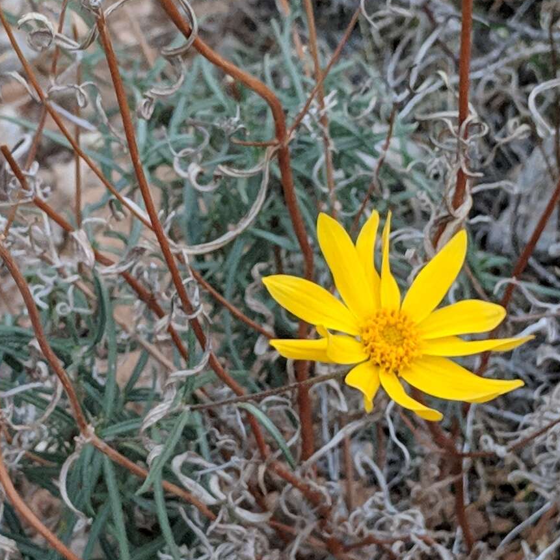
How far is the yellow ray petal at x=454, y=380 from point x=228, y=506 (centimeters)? Approx. 6.3 cm.
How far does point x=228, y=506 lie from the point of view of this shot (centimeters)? Approx. 38.5 cm.
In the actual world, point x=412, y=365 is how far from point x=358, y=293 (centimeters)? Approx. 1.8 cm.
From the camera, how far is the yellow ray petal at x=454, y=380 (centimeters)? Approx. 34.9 cm.
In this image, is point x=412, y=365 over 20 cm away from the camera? Yes.
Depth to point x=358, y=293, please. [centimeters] Approx. 35.3 cm.
